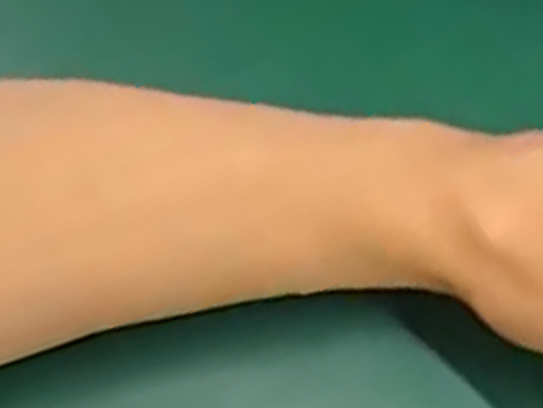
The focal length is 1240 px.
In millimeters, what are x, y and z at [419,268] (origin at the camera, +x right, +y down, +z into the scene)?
(46, 20, 390)

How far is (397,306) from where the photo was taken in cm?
42.0

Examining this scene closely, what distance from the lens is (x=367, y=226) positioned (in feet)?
1.251

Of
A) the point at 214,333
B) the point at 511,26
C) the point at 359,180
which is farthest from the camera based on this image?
the point at 511,26

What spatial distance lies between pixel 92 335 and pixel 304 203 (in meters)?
0.091

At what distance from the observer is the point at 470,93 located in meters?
0.555

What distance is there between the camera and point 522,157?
15.37 inches

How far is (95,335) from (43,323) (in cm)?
1.8

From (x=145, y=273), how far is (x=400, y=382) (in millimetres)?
97

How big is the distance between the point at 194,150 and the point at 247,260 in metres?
0.039

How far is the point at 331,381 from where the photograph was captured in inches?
16.96

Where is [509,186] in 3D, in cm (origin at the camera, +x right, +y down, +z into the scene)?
(7.2, -0.5, 37.6)

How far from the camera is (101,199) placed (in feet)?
1.271

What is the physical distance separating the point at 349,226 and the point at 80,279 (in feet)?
0.296

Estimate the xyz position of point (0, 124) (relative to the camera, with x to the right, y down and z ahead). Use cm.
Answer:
(-8.7, -2.5, 39.3)

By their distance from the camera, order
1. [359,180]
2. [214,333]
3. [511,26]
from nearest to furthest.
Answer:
[359,180] → [214,333] → [511,26]

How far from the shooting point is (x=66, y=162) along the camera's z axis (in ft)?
1.258

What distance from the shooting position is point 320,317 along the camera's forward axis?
1.388 feet

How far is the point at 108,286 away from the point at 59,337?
0.027 meters

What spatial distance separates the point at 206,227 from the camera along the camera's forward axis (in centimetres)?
38.3

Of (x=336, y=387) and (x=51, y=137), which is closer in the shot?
(x=51, y=137)

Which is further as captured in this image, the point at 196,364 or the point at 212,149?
the point at 196,364

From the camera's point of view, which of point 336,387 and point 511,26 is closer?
point 336,387
